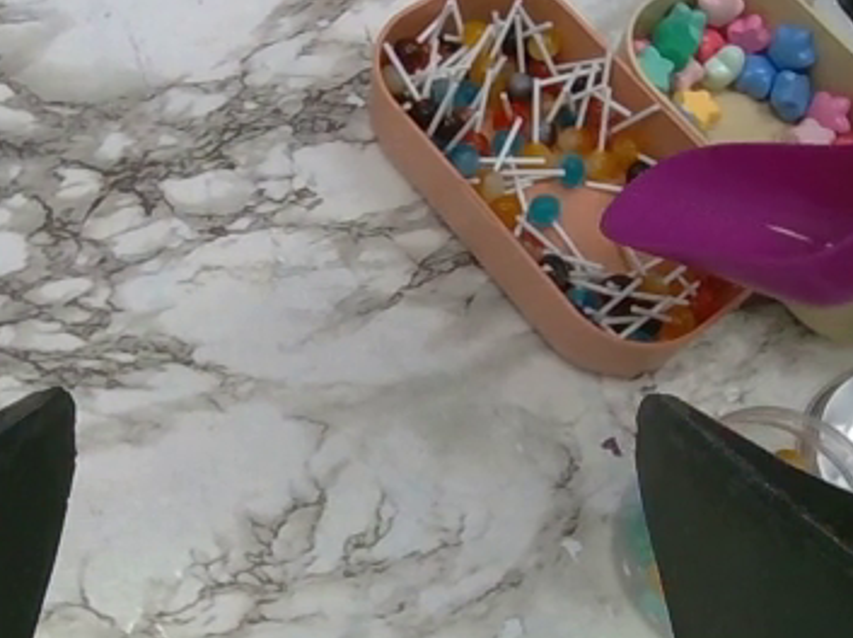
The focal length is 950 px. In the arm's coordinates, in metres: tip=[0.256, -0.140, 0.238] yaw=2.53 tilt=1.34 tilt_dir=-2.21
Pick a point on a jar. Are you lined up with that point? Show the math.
Jar: pixel (810, 443)
Going straight down, the gripper lands at: (308, 619)
Error right in the image ≈ 0.208 m
Error up in the image ≈ 0.073 m
Image right, in the arm's axes = (cos(yaw), sin(yaw)) = (cos(2.53), sin(2.53)) = (-0.819, 0.574)
Image up, in the arm's axes = (-sin(yaw), cos(yaw)) = (-0.574, -0.819)
Move = error right × image right + error up × image up = 0.208 × (-0.819, 0.574) + 0.073 × (-0.574, -0.819) = (-0.212, 0.060) m
Target = tip + move = (0.256, -0.140) + (-0.212, 0.060) = (0.044, -0.080) m
Distance to move = √((-0.212)² + 0.060²) = 0.220 m
Lined up (within 0.02 m)? 0.220 ≥ 0.02, so no
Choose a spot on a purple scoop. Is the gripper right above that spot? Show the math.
Purple scoop: pixel (793, 223)
Going straight down, the gripper lands at: (308, 619)
Error right in the image ≈ 0.150 m
Error up in the image ≈ 0.110 m
Image right, in the arm's axes = (cos(yaw), sin(yaw)) = (cos(2.53), sin(2.53)) = (-0.819, 0.574)
Image up, in the arm's axes = (-sin(yaw), cos(yaw)) = (-0.574, -0.819)
Move = error right × image right + error up × image up = 0.150 × (-0.819, 0.574) + 0.110 × (-0.574, -0.819) = (-0.186, -0.004) m
Target = tip + move = (0.256, -0.140) + (-0.186, -0.004) = (0.070, -0.144) m
Distance to move = √((-0.186)² + (-0.004)²) = 0.186 m
Lined up (within 0.02 m)? 0.186 ≥ 0.02, so no
